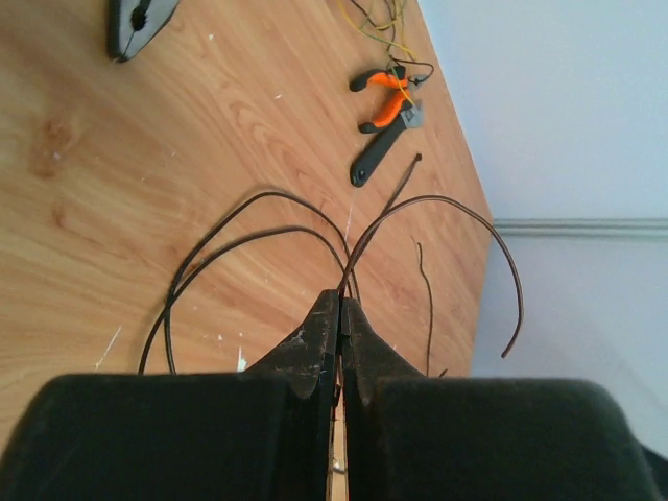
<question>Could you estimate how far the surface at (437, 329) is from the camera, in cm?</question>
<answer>Approx. 62.3 cm</answer>
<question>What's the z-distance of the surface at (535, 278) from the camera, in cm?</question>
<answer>Approx. 90.4 cm</answer>
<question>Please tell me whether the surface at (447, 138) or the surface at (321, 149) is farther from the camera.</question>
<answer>The surface at (447, 138)</answer>
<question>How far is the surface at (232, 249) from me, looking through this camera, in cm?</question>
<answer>Approx. 26.5 cm</answer>
